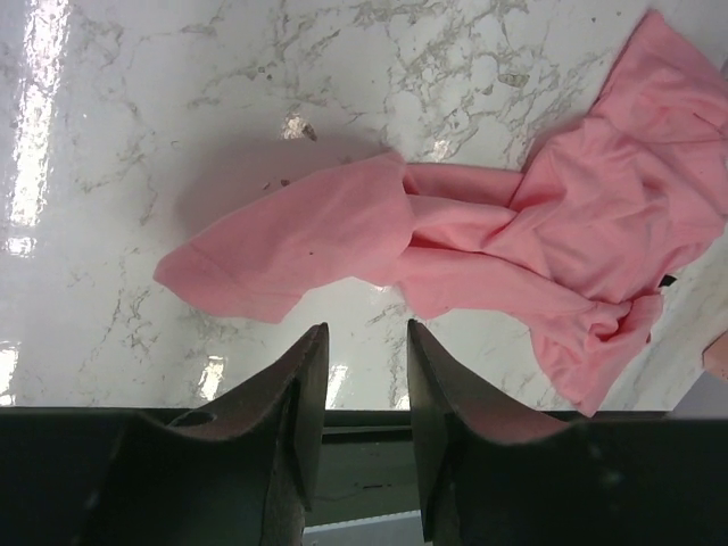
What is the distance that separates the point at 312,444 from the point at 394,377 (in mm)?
299

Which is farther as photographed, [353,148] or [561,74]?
[561,74]

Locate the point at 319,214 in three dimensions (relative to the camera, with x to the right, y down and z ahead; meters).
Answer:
(-0.027, -0.031, 0.233)

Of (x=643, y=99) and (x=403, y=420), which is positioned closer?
(x=643, y=99)

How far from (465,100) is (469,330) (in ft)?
0.68

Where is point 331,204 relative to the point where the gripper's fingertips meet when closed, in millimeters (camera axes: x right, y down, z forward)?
(-19, -56, 86)

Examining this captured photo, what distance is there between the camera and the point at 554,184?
344mm

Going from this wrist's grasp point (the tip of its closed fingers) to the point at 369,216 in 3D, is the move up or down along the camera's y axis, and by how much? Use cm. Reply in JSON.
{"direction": "up", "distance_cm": 5.0}

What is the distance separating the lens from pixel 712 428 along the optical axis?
1.31 inches

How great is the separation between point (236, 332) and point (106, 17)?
19.4cm

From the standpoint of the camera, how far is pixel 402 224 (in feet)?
0.83

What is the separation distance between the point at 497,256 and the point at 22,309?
31.8cm

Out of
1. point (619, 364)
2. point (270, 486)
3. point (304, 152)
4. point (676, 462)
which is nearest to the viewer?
point (676, 462)

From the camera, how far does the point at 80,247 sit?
0.796 ft

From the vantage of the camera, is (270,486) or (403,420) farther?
(403,420)

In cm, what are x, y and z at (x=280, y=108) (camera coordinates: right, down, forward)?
(-5.1, -9.4, 25.1)

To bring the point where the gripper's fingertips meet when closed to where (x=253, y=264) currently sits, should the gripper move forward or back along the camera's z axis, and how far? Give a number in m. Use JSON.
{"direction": "forward", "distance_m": 0.073}

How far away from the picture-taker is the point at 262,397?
0.09m

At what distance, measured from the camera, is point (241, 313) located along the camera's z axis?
24.1 cm

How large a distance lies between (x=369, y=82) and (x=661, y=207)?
321 millimetres

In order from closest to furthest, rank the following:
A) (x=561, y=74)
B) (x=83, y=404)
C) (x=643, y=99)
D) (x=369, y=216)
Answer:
(x=369, y=216) < (x=83, y=404) < (x=561, y=74) < (x=643, y=99)

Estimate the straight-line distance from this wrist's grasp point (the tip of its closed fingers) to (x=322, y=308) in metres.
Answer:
0.19

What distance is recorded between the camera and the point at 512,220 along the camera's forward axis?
0.34 m

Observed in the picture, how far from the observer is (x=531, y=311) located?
1.347 ft

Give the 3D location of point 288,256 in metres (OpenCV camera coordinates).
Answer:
(-0.042, -0.009, 0.229)

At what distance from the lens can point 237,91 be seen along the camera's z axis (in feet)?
0.78

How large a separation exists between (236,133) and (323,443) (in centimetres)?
28.4
